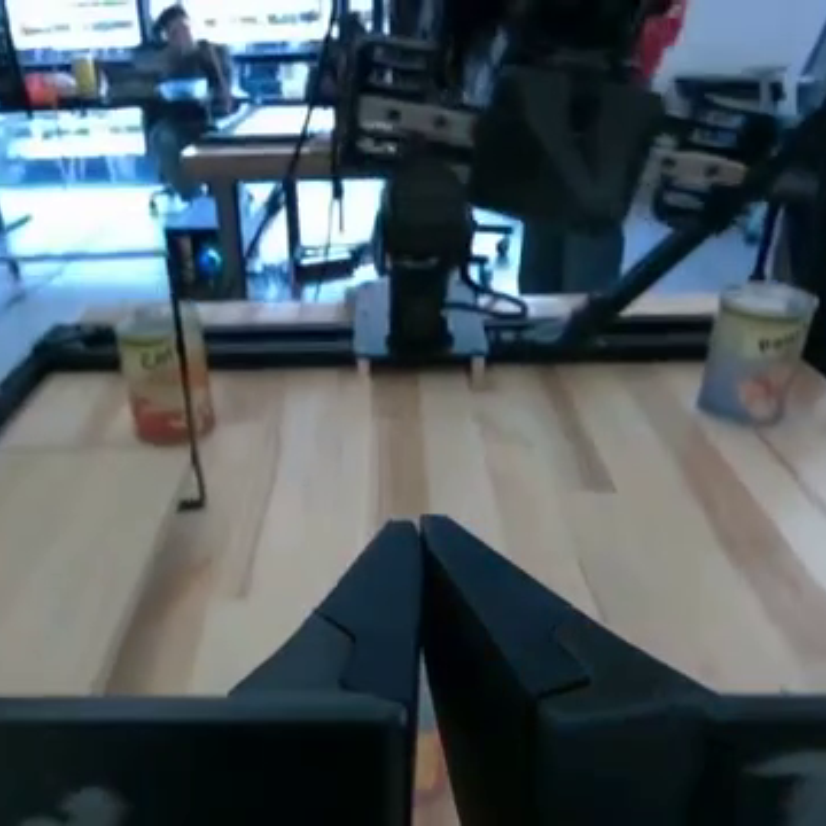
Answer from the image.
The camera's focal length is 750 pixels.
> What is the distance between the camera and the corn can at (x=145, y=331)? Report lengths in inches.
approx. 21.7in
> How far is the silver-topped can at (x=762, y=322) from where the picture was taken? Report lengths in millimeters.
approx. 552mm
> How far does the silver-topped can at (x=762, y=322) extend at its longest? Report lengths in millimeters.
approx. 109mm
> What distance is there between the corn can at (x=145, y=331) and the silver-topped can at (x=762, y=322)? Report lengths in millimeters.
approx. 460mm
